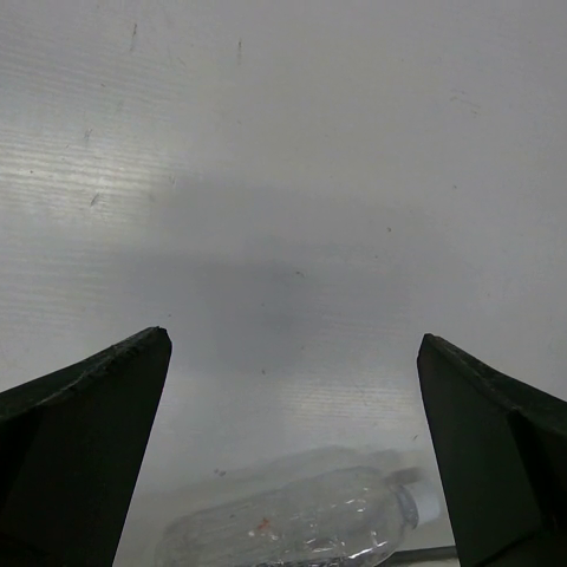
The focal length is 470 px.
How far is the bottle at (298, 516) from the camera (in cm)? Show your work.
Real size ≈ 19.3 cm
Endpoints: (184, 516), (437, 516)
Size in the image = 437 - 184 = 253 px
Distance from the camera = focal length · real size / size in the image = 470 · 19.3 / 253 = 35.9 cm
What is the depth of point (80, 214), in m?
0.28
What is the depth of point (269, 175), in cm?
31.5
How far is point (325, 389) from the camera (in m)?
0.36
